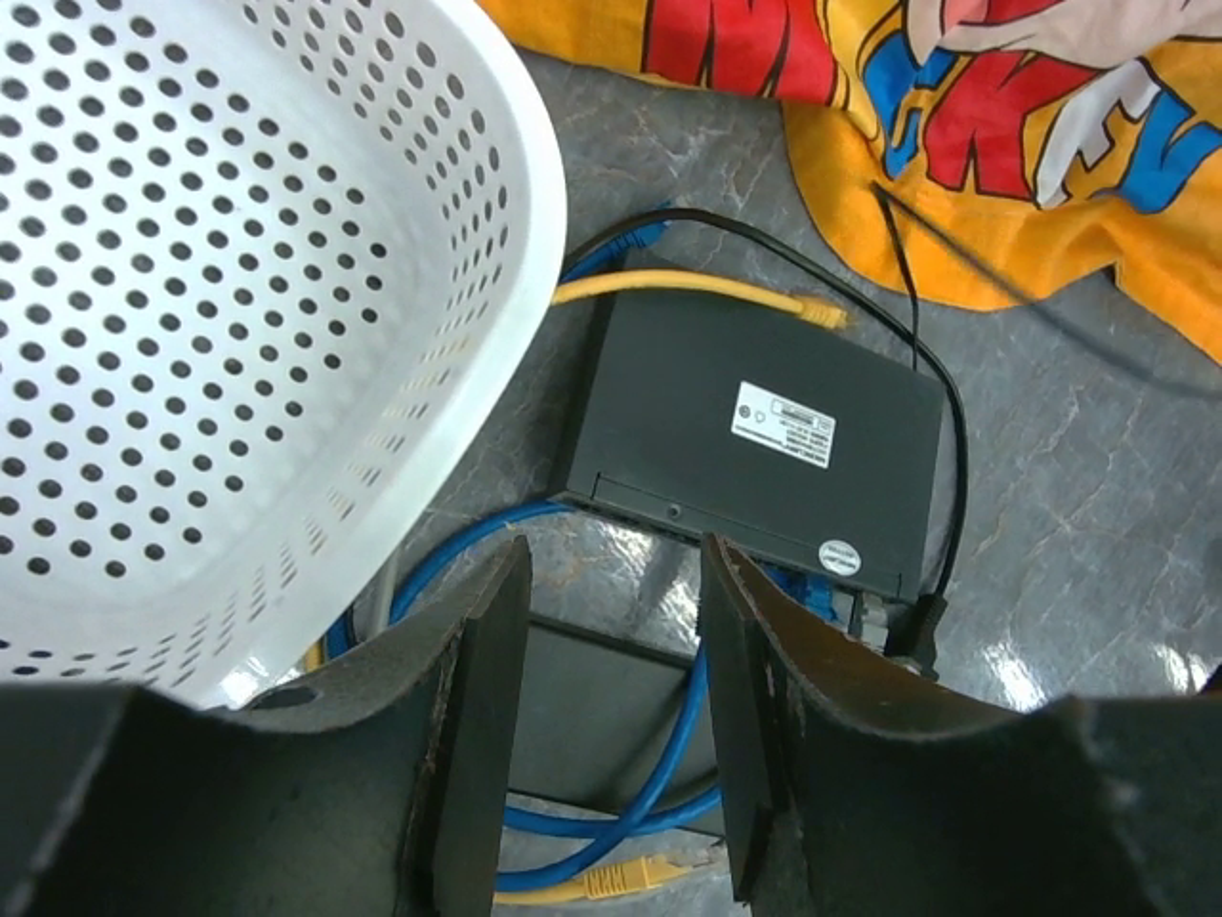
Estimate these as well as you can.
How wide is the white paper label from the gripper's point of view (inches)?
0.8 inches, roughly.
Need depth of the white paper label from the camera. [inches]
Estimated at 11.7 inches.
